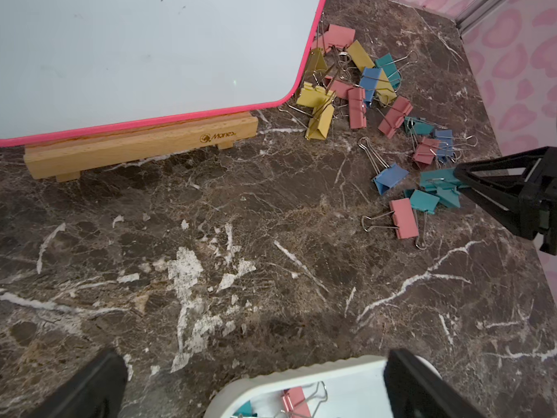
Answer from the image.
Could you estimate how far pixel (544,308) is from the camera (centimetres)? 51.2 cm or so.
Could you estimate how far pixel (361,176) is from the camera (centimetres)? 39.9 cm or so.
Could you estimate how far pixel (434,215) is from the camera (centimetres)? 44.6 cm or so.
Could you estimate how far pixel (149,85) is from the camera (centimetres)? 20.6 cm or so.
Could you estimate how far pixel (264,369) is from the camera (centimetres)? 27.3 cm or so.
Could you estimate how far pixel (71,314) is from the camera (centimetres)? 21.4 cm or so.
